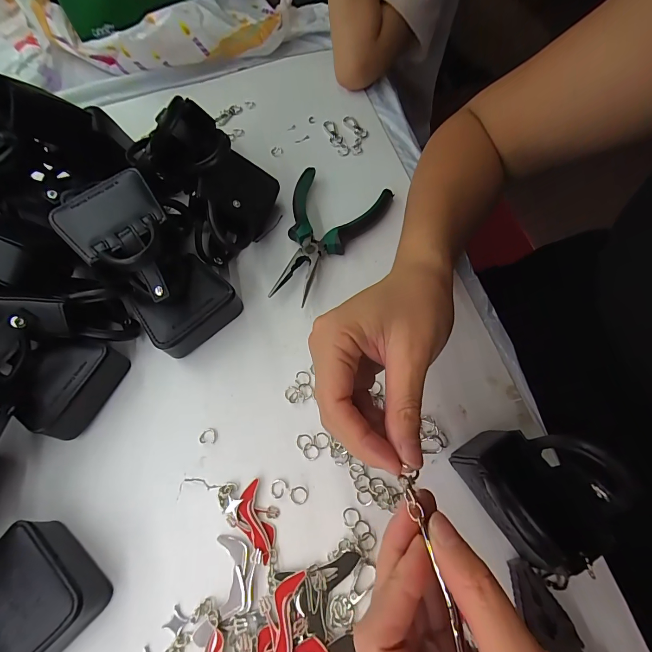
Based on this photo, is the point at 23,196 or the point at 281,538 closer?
the point at 281,538

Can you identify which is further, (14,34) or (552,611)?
(14,34)

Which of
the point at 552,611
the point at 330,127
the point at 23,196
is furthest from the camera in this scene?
the point at 330,127

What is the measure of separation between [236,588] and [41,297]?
9.88 inches

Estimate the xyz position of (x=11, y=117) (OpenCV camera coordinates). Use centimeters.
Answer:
(-24.5, -16.2, 26.9)

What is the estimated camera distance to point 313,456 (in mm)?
261

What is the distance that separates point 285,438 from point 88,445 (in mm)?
159

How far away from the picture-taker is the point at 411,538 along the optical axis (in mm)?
155

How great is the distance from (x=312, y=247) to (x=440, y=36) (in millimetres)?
396

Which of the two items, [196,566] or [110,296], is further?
[110,296]

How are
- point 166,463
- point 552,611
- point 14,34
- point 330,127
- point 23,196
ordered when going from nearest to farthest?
point 552,611 → point 166,463 → point 23,196 → point 330,127 → point 14,34

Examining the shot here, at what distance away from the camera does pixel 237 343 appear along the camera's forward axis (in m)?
0.303

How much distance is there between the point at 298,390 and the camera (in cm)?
28.2

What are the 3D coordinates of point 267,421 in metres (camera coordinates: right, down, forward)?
(-0.047, 0.076, 0.276)

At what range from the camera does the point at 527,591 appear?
208 mm

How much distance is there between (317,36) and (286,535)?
0.605 metres

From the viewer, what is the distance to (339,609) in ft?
0.725

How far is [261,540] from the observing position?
239mm

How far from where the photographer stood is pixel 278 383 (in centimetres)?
28.7

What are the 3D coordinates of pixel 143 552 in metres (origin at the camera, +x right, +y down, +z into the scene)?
(-0.129, 0.161, 0.245)

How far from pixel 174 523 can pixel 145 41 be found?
1.721 feet

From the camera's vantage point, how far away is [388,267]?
326mm

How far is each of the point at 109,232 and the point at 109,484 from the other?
0.625 feet
